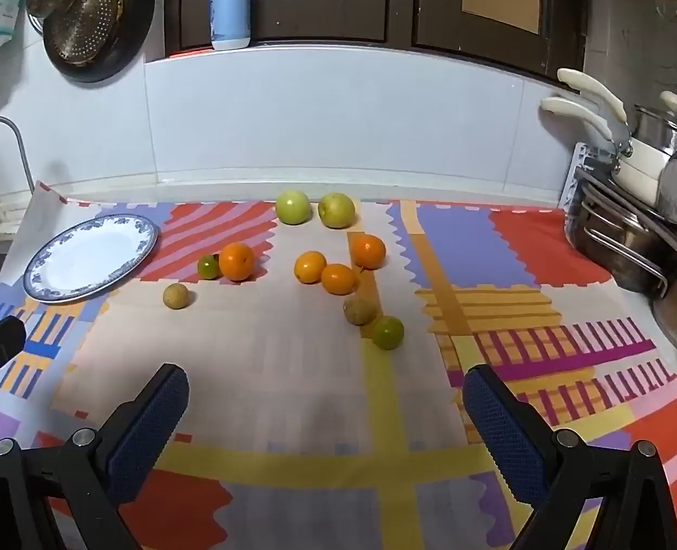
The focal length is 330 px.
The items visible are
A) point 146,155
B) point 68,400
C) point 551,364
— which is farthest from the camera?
point 146,155

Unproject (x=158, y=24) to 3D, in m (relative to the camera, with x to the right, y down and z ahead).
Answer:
(-0.282, -0.398, 0.360)

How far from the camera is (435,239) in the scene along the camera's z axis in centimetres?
45.2

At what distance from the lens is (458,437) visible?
21.9 cm

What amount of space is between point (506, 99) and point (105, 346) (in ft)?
2.019

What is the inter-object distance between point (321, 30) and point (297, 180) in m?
0.248

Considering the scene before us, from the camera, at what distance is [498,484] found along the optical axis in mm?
184

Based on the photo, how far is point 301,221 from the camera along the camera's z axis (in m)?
0.460

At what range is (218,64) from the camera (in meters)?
0.382

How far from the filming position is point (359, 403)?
0.244m

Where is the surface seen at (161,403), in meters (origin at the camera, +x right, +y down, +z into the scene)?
(-0.050, 0.037, 0.081)

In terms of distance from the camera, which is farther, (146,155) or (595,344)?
(146,155)

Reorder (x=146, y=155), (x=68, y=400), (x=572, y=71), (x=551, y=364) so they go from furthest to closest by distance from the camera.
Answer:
(x=146, y=155), (x=572, y=71), (x=551, y=364), (x=68, y=400)

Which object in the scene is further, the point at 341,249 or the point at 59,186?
the point at 59,186

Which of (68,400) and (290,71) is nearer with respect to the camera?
(68,400)

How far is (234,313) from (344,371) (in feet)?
0.406

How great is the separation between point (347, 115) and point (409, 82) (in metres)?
0.104

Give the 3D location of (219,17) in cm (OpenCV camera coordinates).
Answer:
(-16.4, -36.2, 34.5)

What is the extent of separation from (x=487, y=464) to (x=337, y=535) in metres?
0.117

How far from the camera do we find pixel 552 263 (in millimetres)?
419

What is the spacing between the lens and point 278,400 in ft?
0.790

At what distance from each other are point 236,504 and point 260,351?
0.448ft

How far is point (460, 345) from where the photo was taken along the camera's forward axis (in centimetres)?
29.6
